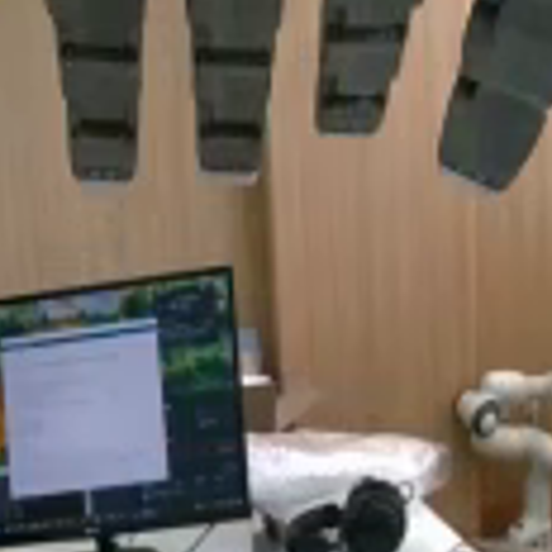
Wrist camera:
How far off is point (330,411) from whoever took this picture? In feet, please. Roughly 8.7 ft.
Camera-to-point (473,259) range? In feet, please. Roughly 9.2 ft.
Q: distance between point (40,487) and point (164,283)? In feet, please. Roughly 1.1 ft.
